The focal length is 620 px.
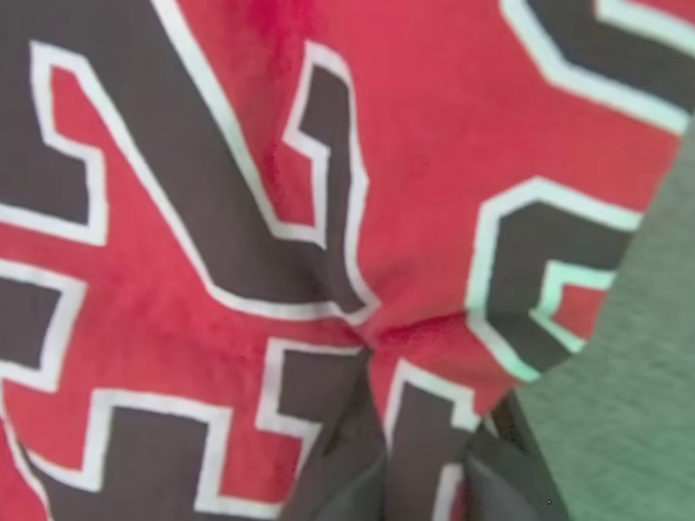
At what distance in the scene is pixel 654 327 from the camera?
0.116m

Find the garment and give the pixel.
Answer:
[135, 180]

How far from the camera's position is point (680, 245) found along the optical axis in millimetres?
114

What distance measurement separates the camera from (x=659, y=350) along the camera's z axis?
11.6 cm

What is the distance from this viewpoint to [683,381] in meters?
0.115
